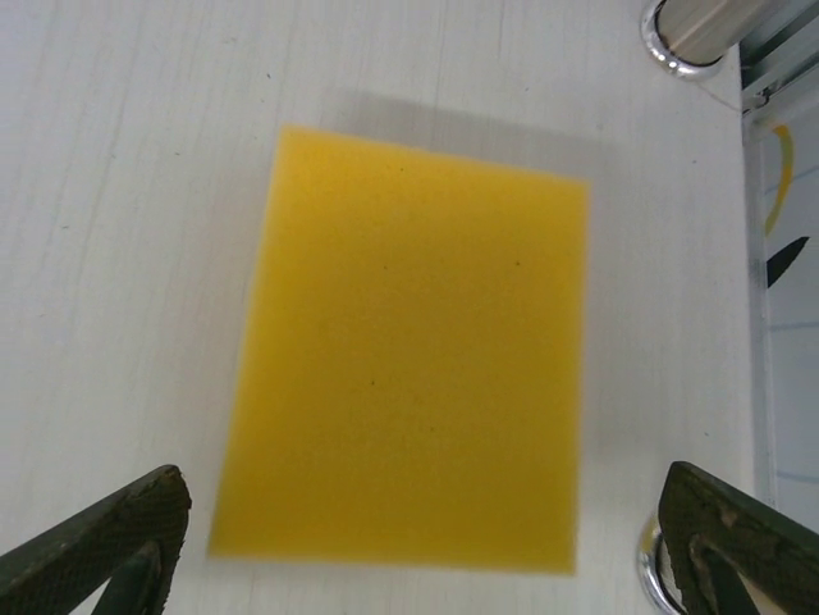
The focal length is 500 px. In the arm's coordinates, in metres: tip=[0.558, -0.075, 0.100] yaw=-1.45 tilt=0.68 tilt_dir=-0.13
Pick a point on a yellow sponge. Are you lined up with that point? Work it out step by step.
Yellow sponge: pixel (410, 352)
Spot straight below the gripper: (420, 488)
Offset right in the picture ≈ -0.003 m
Offset up in the picture ≈ 0.027 m
Picture right, in the arm's axes = (cos(yaw), sin(yaw)) = (cos(-1.45), sin(-1.45)) = (0.121, -0.993)
Picture up, in the arm's axes = (-sin(yaw), cos(yaw)) = (0.993, 0.121)
Move = offset right × picture right + offset up × picture up = -0.003 × (0.121, -0.993) + 0.027 × (0.993, 0.121) = (0.026, 0.006) m
New position = tip + move = (0.558, -0.075) + (0.026, 0.006) = (0.584, -0.069) m
Distance to move = √(0.026² + 0.006²) = 0.027 m
Lined up (within 0.02 m)? 0.027 ≥ 0.02, so no
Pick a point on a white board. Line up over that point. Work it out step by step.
White board: pixel (128, 192)
Spot straight below the gripper: (420, 488)
Offset right in the picture ≈ -0.068 m
Offset up in the picture ≈ 0.067 m
Picture right, in the arm's axes = (cos(yaw), sin(yaw)) = (cos(-1.45), sin(-1.45)) = (0.121, -0.993)
Picture up, in the arm's axes = (-sin(yaw), cos(yaw)) = (0.993, 0.121)
Move = offset right × picture right + offset up × picture up = -0.068 × (0.121, -0.993) + 0.067 × (0.993, 0.121) = (0.058, 0.076) m
New position = tip + move = (0.558, -0.075) + (0.058, 0.076) = (0.616, 0.001) m
Distance to move = √(0.058² + 0.076²) = 0.096 m
Lined up before moving (within 0.02 m)? 0.096 ≥ 0.02, so no
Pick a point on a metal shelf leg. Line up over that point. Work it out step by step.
Metal shelf leg: pixel (698, 32)
Spot straight below the gripper: (420, 488)
Offset right in the picture ≈ 0.088 m
Offset up in the picture ≈ 0.127 m
Picture right, in the arm's axes = (cos(yaw), sin(yaw)) = (cos(-1.45), sin(-1.45)) = (0.121, -0.993)
Picture up, in the arm's axes = (-sin(yaw), cos(yaw)) = (0.993, 0.121)
Move = offset right × picture right + offset up × picture up = 0.088 × (0.121, -0.993) + 0.127 × (0.993, 0.121) = (0.137, -0.072) m
New position = tip + move = (0.558, -0.075) + (0.137, -0.072) = (0.695, -0.147) m
Distance to move = √(0.137² + (-0.072)²) = 0.155 m
Lined up before moving (within 0.02 m)? 0.155 ≥ 0.02, so no
